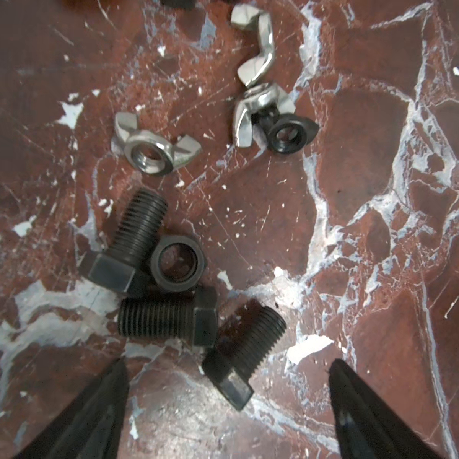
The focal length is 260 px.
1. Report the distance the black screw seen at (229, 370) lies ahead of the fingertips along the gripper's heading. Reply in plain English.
About 8 mm.
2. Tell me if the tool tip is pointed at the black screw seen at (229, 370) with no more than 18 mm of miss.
Yes
